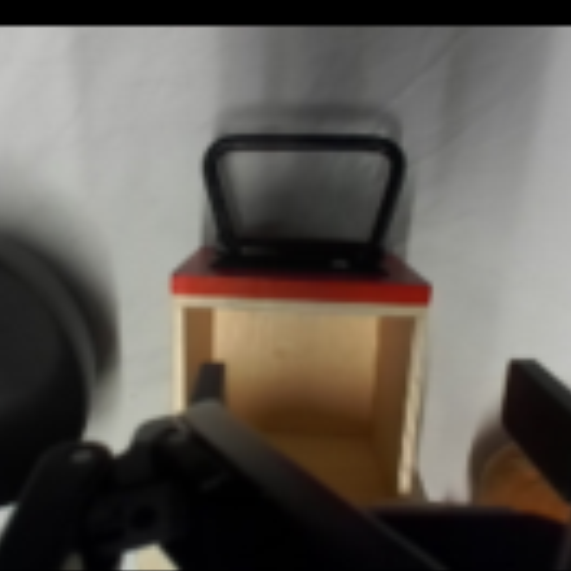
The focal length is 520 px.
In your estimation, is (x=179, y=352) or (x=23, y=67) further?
(x=23, y=67)

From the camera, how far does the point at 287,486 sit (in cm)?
8.4

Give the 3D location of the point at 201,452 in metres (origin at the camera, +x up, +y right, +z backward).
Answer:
(-0.033, -0.017, -0.101)

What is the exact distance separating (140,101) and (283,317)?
146 millimetres

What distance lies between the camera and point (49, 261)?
1.031 ft

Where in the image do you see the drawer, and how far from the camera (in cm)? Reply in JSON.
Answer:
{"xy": [300, 382], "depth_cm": 32.0}

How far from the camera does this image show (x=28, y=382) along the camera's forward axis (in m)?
0.337

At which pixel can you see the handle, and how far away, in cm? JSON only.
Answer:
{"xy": [304, 196], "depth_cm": 30.4}

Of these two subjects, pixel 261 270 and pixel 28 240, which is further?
pixel 28 240

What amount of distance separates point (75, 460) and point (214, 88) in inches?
9.28

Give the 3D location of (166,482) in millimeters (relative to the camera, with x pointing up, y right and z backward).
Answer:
(-40, -24, -103)

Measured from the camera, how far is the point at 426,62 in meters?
0.284

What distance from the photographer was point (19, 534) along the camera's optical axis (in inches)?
3.11

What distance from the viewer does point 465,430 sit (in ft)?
1.144

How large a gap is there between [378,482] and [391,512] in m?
0.201

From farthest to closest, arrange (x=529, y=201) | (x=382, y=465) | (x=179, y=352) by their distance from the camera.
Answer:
(x=529, y=201), (x=382, y=465), (x=179, y=352)

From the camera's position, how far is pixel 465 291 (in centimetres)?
32.1

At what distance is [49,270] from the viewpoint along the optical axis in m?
0.316

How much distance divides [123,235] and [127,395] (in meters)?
0.109
